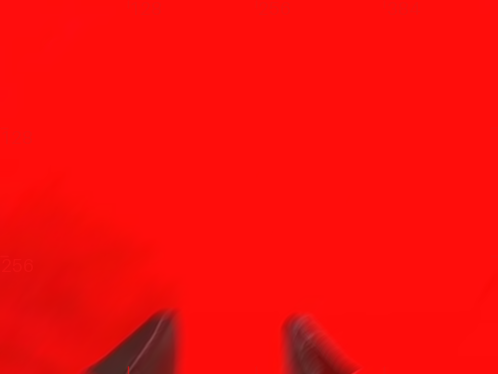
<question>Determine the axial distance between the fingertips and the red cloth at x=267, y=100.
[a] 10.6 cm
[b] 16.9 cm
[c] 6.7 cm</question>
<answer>[c] 6.7 cm</answer>
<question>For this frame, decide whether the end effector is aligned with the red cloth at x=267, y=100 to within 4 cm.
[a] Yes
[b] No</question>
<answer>[a] Yes</answer>
